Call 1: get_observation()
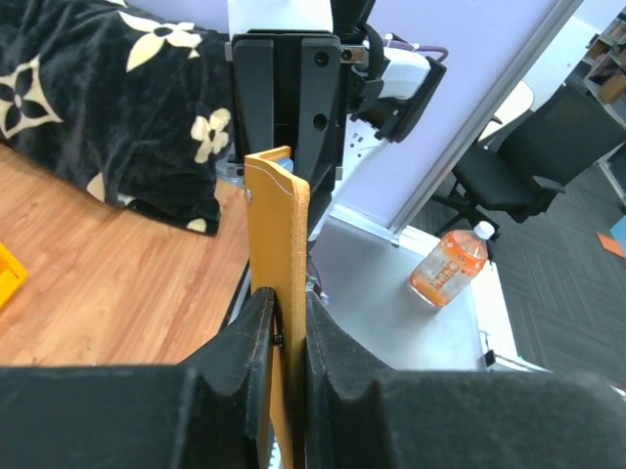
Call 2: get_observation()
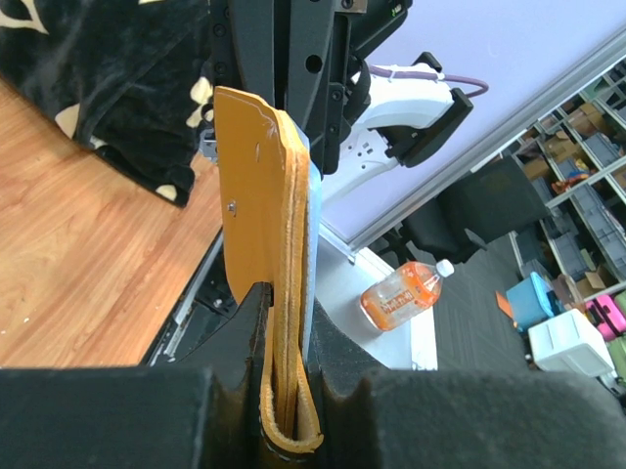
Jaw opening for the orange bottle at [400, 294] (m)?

around 0.095 m

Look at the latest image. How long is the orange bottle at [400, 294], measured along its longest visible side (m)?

around 0.202 m

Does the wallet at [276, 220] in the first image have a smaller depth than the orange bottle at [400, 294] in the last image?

yes

